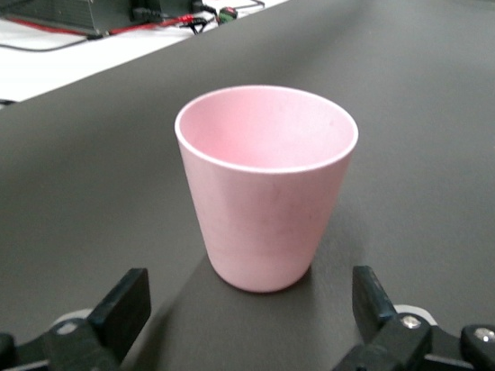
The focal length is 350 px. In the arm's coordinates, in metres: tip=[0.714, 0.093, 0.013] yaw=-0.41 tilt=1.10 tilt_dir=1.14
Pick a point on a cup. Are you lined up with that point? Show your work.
Cup: pixel (265, 186)
Spot straight below the gripper: (252, 290)
Offset right in the image ≈ 0.005 m
Offset up in the image ≈ -0.008 m, after correcting for the viewing angle (in raw pixels, the point is above the landing spot)
Image right, in the arm's axes = (cos(yaw), sin(yaw)) = (cos(-0.41), sin(-0.41)) = (0.917, -0.399)
Image up, in the arm's axes = (-sin(yaw), cos(yaw)) = (0.399, 0.917)
Move = offset right * image right + offset up * image up = 0.005 * (0.917, -0.399) + (-0.008) * (0.399, 0.917) = (0.001, -0.009) m
New position = tip + move = (0.714, 0.093) + (0.001, -0.009) = (0.715, 0.084) m
Distance to move = sqrt(0.001^2 + (-0.009)^2) = 0.009 m
Lined up (within 0.02 m)? 0.009 < 0.02, so yes
